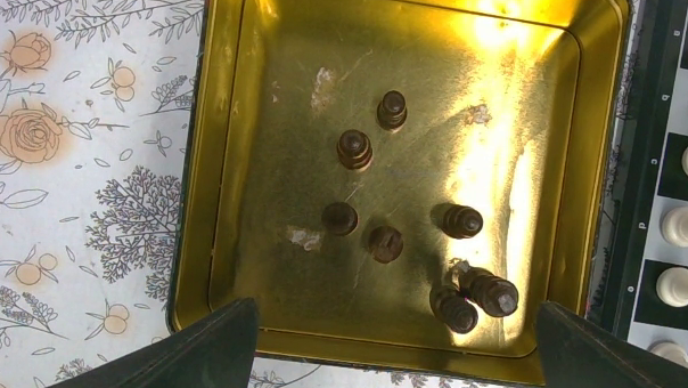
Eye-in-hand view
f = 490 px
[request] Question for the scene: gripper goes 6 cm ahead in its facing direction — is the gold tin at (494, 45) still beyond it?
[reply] yes
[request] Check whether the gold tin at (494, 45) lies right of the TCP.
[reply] yes
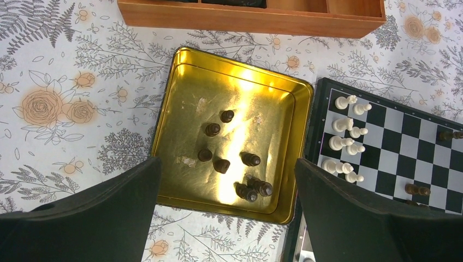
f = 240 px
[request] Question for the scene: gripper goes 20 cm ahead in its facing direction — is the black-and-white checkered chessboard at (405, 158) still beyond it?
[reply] no
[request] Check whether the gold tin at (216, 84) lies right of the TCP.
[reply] no
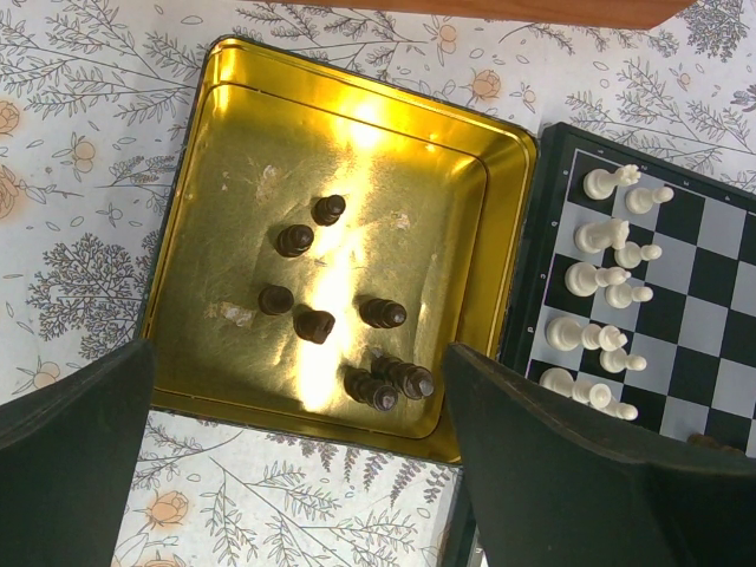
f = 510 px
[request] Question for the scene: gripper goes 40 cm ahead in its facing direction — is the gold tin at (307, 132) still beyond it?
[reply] no
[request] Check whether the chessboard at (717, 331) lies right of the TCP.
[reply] yes
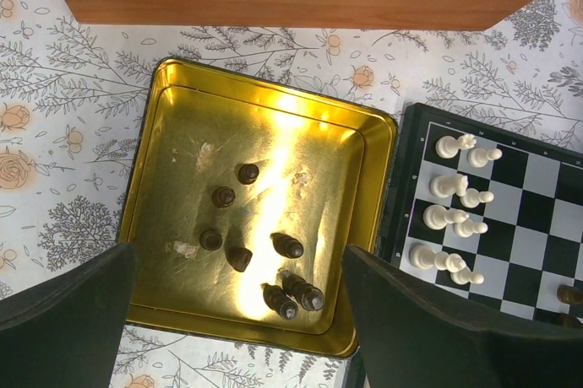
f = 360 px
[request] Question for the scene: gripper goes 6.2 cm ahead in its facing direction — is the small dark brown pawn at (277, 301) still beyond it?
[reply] no
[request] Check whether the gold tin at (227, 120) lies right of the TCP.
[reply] no
